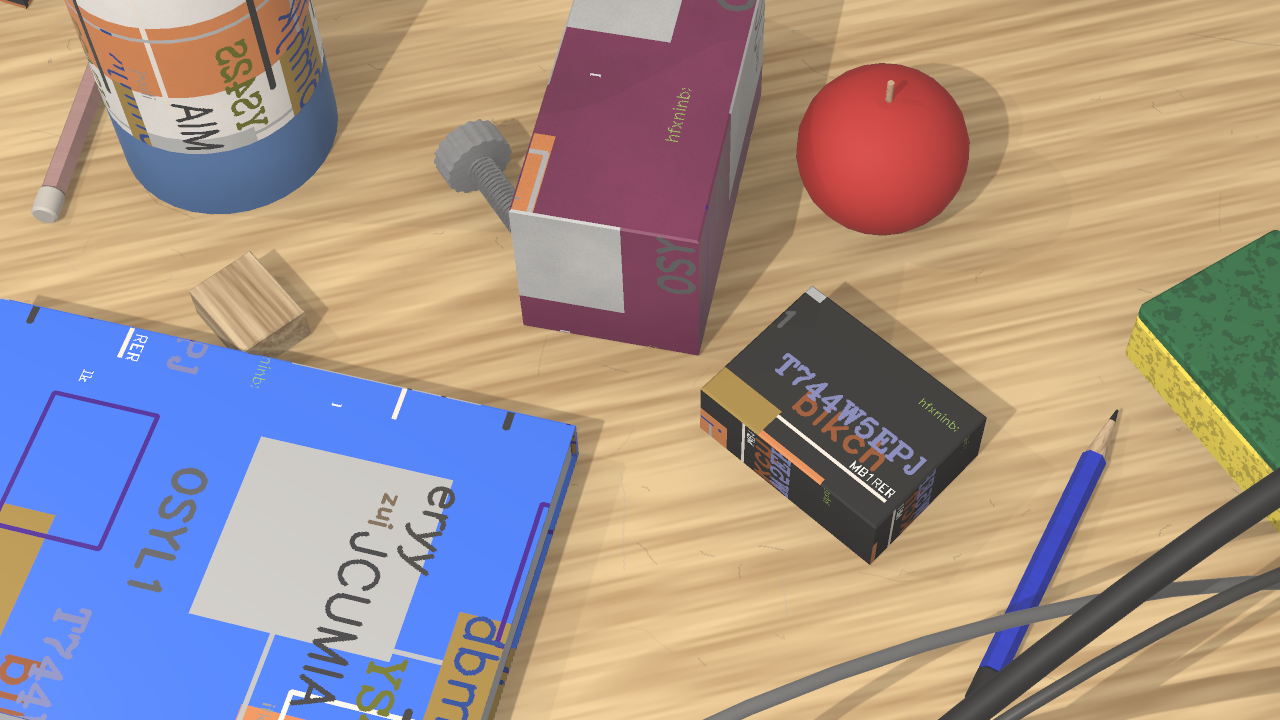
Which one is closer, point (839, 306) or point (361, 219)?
point (839, 306)

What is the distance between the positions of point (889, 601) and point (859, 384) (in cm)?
7.8

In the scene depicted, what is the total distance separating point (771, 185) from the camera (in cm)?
83.3

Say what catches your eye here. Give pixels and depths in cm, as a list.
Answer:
- pencil [67, 150]: 83.7 cm
- block [250, 309]: 78.7 cm

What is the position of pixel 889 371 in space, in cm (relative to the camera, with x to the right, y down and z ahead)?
(9.0, 0.4, 75.2)

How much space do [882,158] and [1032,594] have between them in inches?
6.66

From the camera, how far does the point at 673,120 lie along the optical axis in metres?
0.754

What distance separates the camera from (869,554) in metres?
0.738

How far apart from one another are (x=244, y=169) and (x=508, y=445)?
162mm

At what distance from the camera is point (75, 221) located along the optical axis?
83.1 centimetres

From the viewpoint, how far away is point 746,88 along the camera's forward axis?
794 millimetres

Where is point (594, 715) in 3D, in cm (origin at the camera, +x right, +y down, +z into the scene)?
(-1.6, 12.2, 71.8)

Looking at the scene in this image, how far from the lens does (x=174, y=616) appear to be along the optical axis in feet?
2.351

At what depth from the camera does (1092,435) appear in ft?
2.528

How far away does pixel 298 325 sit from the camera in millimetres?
791

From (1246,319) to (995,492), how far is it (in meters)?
0.110

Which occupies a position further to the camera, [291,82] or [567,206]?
[291,82]

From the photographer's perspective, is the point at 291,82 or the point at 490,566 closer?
the point at 490,566
